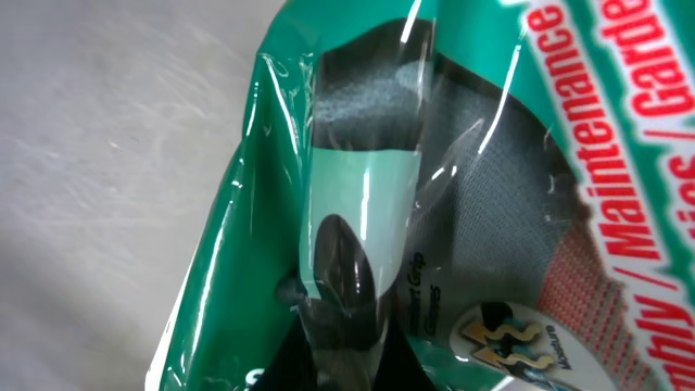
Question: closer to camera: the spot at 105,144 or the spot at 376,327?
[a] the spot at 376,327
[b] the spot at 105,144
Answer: a

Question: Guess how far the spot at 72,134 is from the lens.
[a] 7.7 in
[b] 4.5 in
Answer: b

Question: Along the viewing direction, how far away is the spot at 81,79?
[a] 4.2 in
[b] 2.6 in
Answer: a

